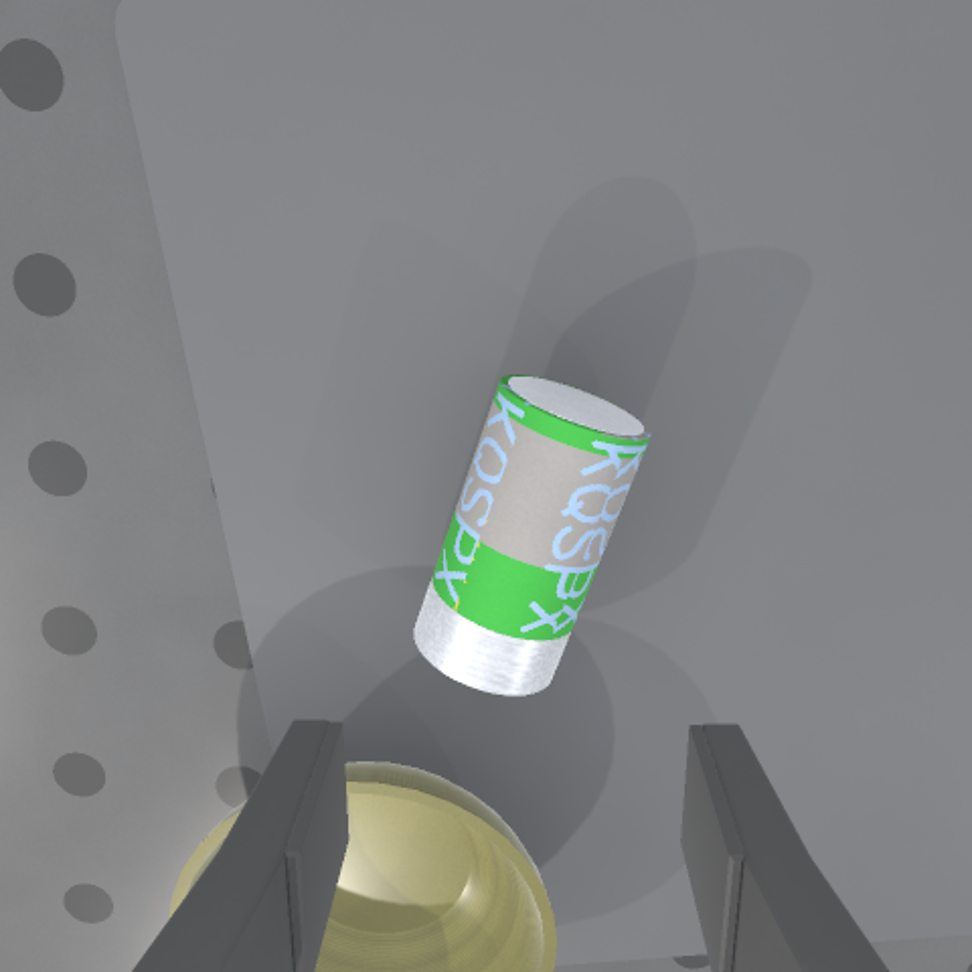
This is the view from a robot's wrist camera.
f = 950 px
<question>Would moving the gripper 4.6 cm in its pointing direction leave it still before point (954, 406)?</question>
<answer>Yes.</answer>
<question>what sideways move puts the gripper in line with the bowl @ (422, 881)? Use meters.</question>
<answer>Left 0.026 m.</answer>
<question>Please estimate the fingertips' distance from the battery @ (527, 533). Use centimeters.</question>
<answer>About 7.3 cm.</answer>
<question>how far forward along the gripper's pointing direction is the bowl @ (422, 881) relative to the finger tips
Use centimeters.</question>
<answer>About 10.4 cm.</answer>
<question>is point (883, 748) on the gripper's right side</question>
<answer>Yes.</answer>
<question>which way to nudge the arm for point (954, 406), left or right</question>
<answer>Right.</answer>
